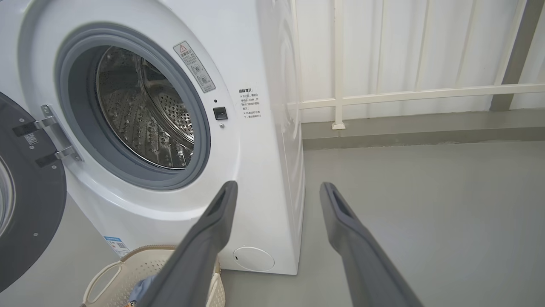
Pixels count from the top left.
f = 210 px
Along the camera's viewing axis, the spot at [277, 29] is 36.9 cm out.
Along the camera's viewing axis, the spot at [485, 44] is 86.2 cm out.
Along the camera's viewing axis, the spot at [236, 270] is 58.6 cm out.
